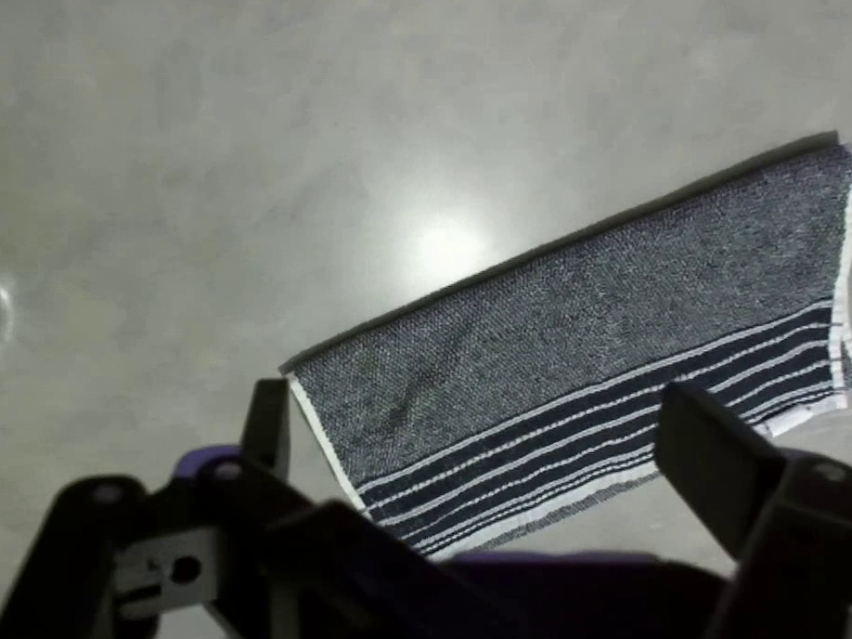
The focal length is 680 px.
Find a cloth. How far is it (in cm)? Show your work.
Location: (480, 406)
Opposite edges: (334, 471), (847, 270)
Apparent size = sqrt((847 - 334)^2 + (471 - 270)^2) = 551 px
Physical size ≈ 43.7 cm
Distance = focal length * physical size / apparent size = 680 * 43.7 / 551 = 53.9 cm
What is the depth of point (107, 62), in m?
0.391
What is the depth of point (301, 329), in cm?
48.1
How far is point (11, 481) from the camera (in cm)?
49.6
